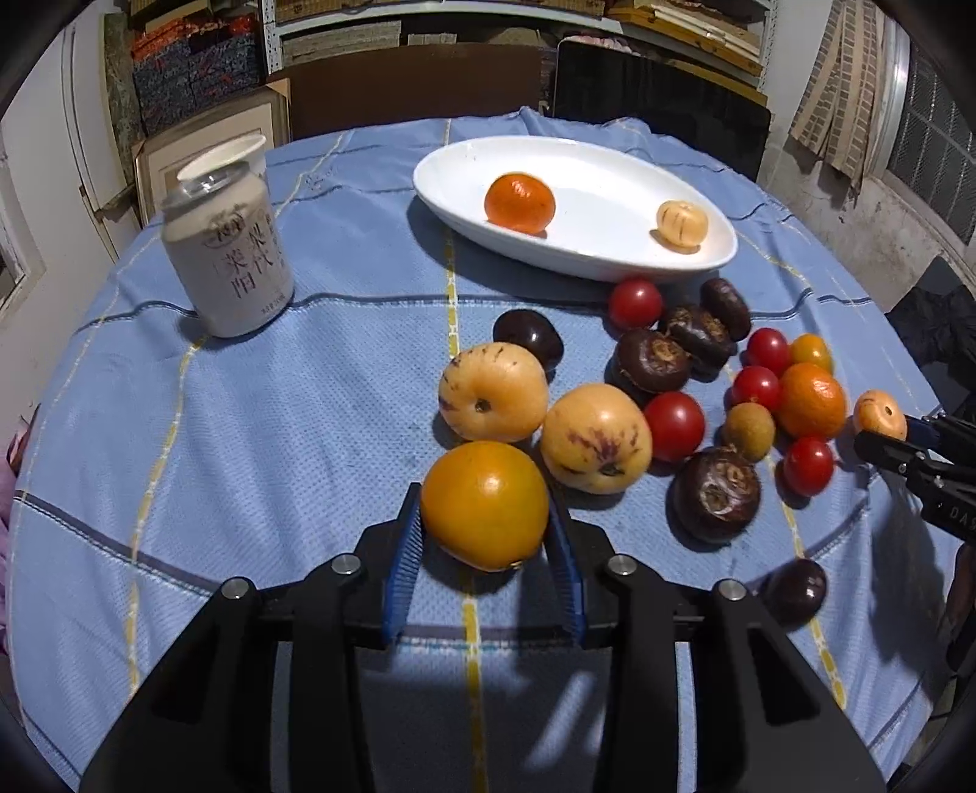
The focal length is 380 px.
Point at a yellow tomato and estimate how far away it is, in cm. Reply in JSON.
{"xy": [485, 505], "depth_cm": 9.4}
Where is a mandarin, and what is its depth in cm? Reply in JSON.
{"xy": [520, 203], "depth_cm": 20.1}
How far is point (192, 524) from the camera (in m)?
0.12
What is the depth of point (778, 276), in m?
0.25
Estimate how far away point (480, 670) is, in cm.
10.1
